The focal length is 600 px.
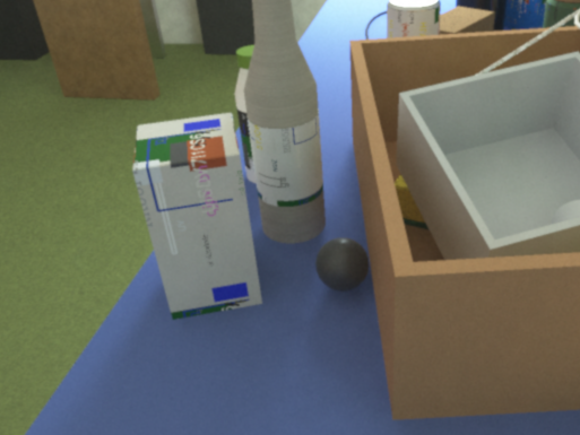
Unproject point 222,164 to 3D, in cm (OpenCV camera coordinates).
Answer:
(-4.5, -3.6, 40.6)

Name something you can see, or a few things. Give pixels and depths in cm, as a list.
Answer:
- box (197,214): 42.4 cm
- bin (539,164): 50.5 cm

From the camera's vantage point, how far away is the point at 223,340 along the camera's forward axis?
17.82 inches

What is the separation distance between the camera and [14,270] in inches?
67.28

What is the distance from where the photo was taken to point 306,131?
48.7 centimetres

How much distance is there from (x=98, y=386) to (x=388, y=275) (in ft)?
0.73

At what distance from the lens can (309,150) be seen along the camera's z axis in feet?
1.63

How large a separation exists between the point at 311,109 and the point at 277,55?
0.05 m

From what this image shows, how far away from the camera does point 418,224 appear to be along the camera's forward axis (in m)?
0.54

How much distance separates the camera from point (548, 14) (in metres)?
0.74

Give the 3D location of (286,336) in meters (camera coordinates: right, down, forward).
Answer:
(-0.002, 0.088, 0.450)

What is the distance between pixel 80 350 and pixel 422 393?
122.3 centimetres

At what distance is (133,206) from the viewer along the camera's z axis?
1.93 meters

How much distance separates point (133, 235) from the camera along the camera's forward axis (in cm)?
179.8
